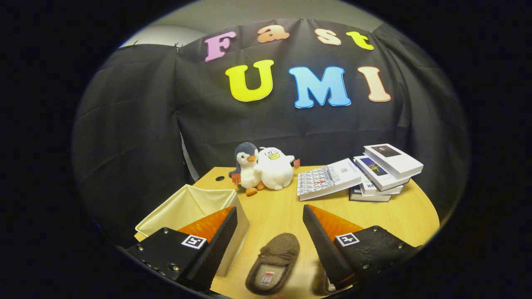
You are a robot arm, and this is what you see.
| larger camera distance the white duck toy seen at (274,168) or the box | The white duck toy |
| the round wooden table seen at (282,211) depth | 43.5 cm |
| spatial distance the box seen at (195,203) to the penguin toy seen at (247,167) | 26.7 cm |
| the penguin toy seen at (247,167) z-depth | 55.5 cm |
